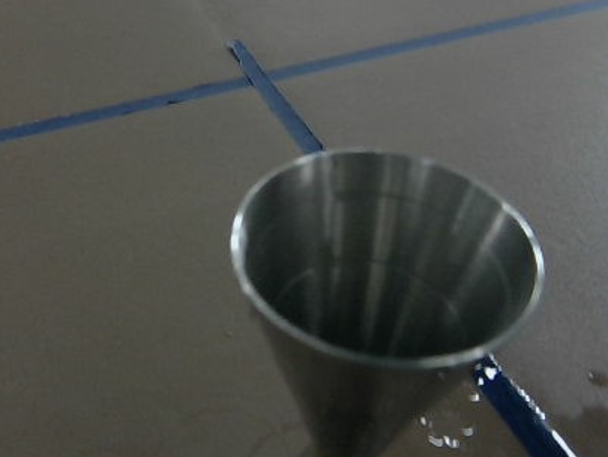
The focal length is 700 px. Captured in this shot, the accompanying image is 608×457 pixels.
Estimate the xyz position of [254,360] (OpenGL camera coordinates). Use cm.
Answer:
(-1.7, -4.3, -23.3)

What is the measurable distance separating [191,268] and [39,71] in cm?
16.5

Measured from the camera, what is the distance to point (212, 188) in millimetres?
292

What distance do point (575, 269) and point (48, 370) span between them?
192 millimetres

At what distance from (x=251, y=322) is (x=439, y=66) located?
0.194m

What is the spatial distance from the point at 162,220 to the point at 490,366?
13.4 centimetres

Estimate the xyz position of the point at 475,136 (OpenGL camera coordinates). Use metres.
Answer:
(0.079, 0.043, -0.326)

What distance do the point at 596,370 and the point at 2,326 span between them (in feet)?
0.655

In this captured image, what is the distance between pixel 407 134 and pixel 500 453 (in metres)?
0.156

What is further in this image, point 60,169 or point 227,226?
point 60,169

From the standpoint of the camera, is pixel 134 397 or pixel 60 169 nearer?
pixel 134 397

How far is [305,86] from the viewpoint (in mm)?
351

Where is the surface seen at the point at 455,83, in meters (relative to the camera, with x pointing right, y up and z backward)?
(0.077, 0.074, -0.357)

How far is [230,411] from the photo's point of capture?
8.64 inches

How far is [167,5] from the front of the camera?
41.0 centimetres

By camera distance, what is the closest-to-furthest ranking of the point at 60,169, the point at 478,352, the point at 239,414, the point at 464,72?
the point at 478,352 < the point at 239,414 < the point at 60,169 < the point at 464,72

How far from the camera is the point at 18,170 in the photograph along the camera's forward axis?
0.296m

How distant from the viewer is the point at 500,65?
1.220 feet

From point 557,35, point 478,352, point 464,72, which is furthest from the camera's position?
point 557,35

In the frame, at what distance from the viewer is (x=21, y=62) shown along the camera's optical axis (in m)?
0.359

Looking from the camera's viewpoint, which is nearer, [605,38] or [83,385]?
[83,385]

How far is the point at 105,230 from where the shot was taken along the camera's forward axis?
0.272 metres

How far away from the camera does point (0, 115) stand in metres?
0.324
